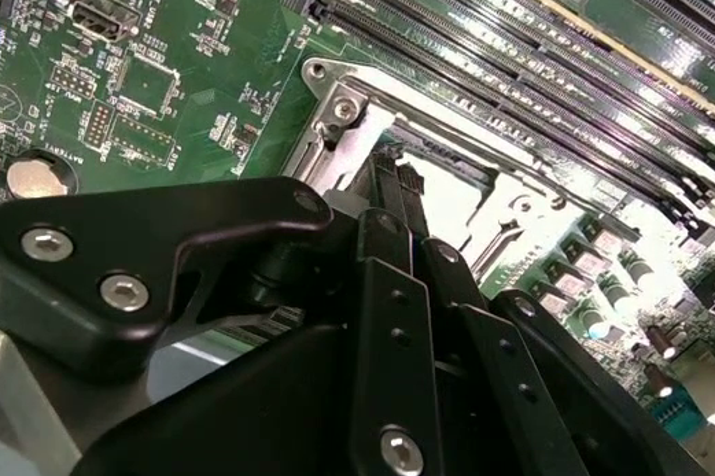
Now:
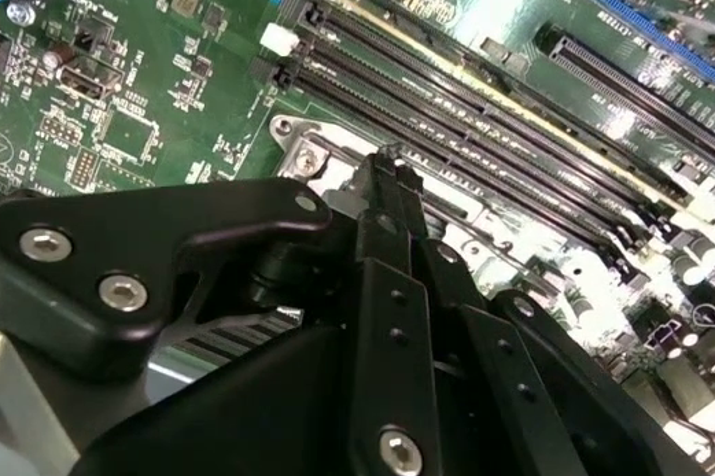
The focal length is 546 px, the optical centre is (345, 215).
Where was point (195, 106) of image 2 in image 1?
[220, 50]
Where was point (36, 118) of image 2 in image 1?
[46, 68]
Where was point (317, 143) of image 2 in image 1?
[355, 87]
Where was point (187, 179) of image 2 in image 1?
[209, 136]
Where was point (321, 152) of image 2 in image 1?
[359, 98]
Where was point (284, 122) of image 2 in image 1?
[318, 66]
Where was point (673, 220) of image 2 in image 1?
out of view
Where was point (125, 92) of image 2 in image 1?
[143, 36]
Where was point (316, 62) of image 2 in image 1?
out of view
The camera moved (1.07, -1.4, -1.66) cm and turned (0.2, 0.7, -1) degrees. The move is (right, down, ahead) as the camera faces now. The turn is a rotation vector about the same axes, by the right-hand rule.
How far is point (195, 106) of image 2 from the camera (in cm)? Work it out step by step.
Match in image 1: (220, 50)
Lens distortion: small
Without the rotation = (220, 50) rotated by (-0.2, -0.7, 1) degrees = (216, 49)
Parallax in y = 49 − 106 = -57 px
Pixels from centre = 49 − 215 = -166 px
Depth = (focal length × move down − pixels from centre × move ahead) / parallax = (546 × (-1.4) − (-166) × (-1.66)) / (-57) = (-764.4 − 275.56) / (-57) = -1039.96 / (-57) = 18.2 cm
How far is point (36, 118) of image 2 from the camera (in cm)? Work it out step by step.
Match in image 1: (46, 68)
Lens distortion: small
Without the rotation = (46, 68) rotated by (-0.2, -0.7, 1) degrees = (40, 64)
Parallax in y = 64 − 118 = -54 px
Pixels from centre = 64 − 215 = -151 px
Depth = (focal length × move down − pixels from centre × move ahead) / parallax = (546 × (-1.4) − (-151) × (-1.66)) / (-54) = (-764.4 − 250.66) / (-54) = -1015.06 / (-54) = 18.8 cm
